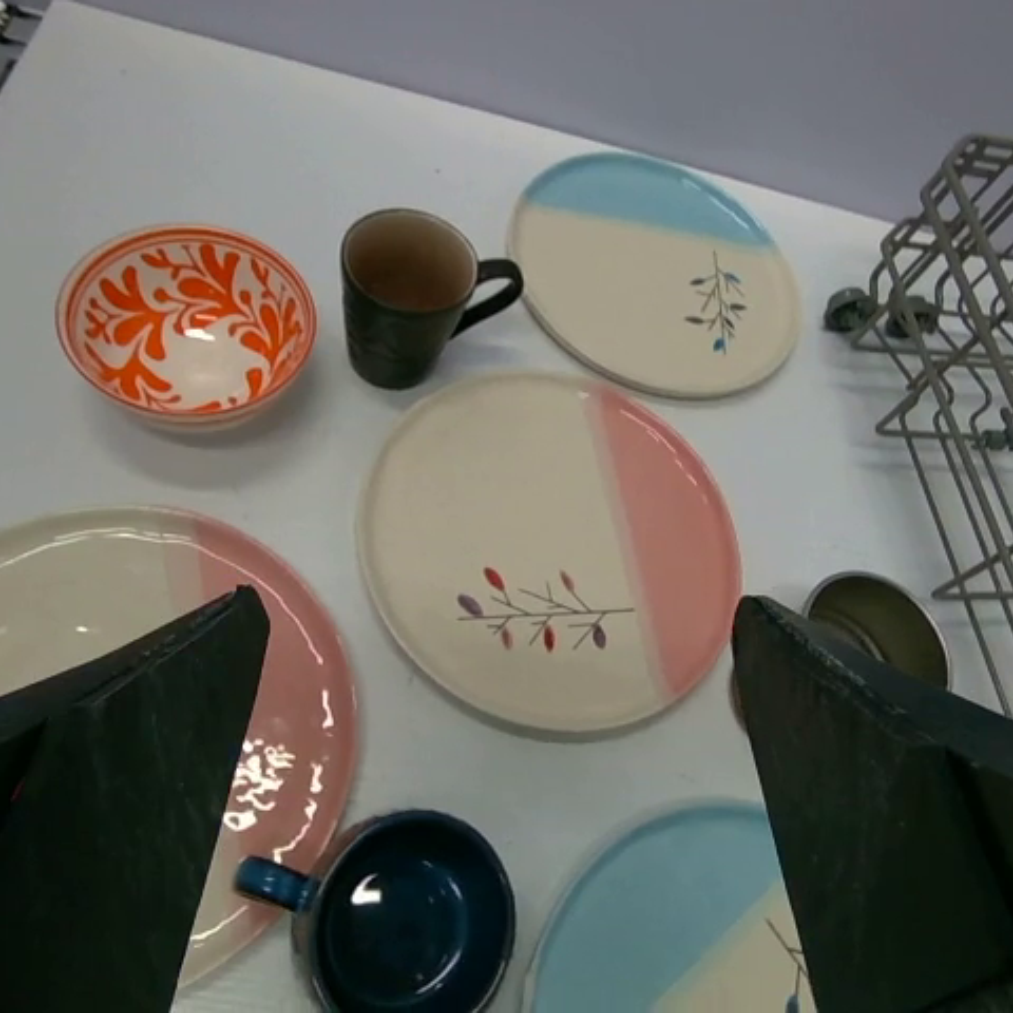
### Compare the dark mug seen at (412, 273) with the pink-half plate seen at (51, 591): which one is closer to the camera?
The pink-half plate

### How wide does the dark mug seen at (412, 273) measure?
0.080 m

